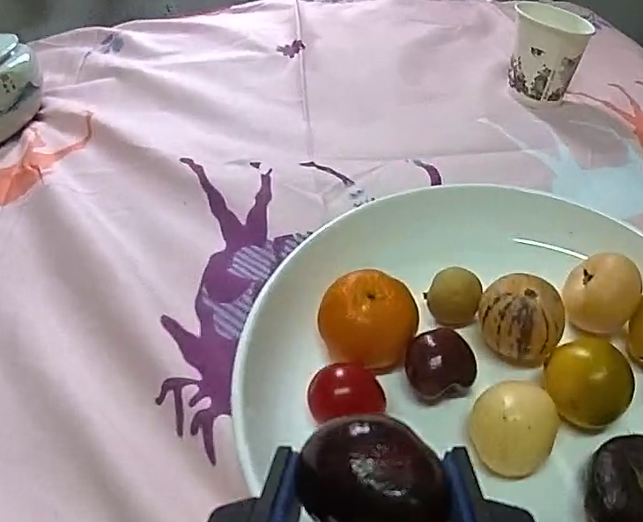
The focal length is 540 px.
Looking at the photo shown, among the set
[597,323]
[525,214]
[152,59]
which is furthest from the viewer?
[152,59]

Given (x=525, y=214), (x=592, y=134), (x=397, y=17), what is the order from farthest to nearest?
(x=397, y=17), (x=592, y=134), (x=525, y=214)

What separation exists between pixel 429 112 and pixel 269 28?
22.7 centimetres

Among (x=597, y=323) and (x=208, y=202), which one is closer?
(x=597, y=323)

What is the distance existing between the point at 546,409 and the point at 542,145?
260mm

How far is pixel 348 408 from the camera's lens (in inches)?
8.09

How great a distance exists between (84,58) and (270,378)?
1.617 feet

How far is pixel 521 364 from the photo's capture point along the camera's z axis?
9.53 inches

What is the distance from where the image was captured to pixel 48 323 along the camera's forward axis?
0.276m

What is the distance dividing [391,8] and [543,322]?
0.498 meters

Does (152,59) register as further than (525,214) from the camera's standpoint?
Yes

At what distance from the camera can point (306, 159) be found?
1.240 ft

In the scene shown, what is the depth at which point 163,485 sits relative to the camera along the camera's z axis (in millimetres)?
209

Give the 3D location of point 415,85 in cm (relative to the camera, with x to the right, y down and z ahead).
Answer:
(8.0, -15.7, 46.0)

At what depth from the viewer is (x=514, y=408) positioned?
7.49 inches

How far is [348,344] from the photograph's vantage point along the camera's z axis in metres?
0.229

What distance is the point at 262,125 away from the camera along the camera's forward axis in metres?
0.418

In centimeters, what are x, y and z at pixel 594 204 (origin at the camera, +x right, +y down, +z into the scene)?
(18.5, -4.3, 33.6)

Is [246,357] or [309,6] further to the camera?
[309,6]

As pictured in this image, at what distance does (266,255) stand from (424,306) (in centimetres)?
9.6

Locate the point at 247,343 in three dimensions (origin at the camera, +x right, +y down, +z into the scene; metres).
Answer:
(-0.031, 0.034, 0.222)

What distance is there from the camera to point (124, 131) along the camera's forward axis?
1.331ft

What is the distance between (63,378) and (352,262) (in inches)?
6.30
